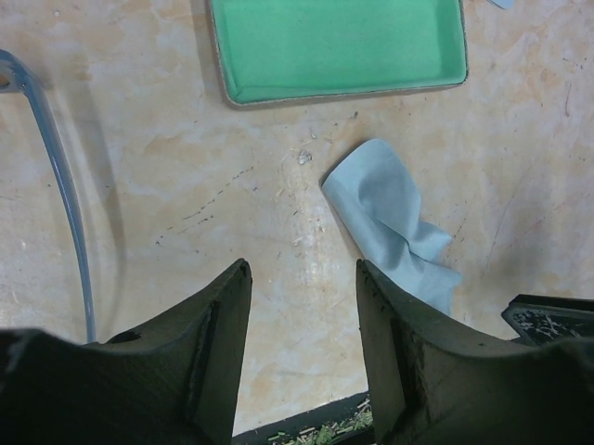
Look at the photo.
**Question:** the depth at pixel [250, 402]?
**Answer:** Roughly 22.3 centimetres

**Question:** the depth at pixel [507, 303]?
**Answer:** Roughly 29.1 centimetres

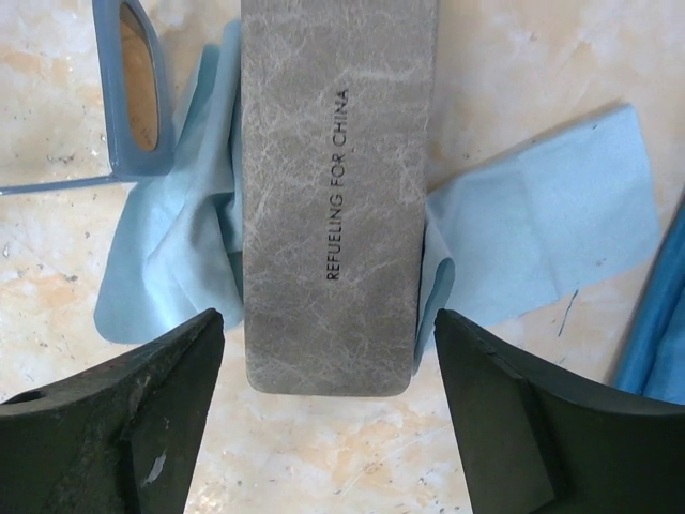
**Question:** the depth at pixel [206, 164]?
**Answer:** Roughly 15.4 centimetres

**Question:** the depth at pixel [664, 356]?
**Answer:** Roughly 17.7 centimetres

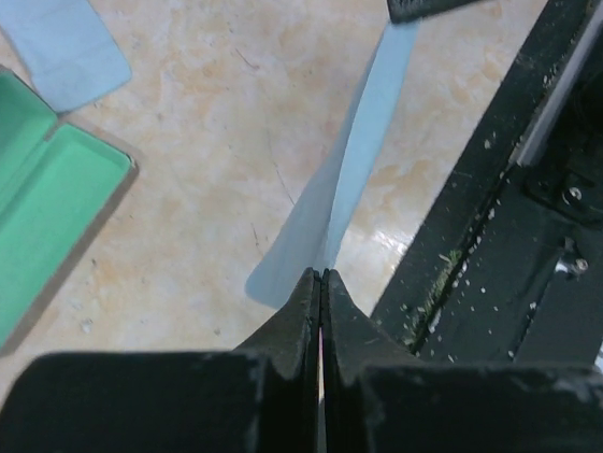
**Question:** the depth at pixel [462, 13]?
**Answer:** Roughly 36.3 centimetres

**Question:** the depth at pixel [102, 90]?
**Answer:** Roughly 33.5 centimetres

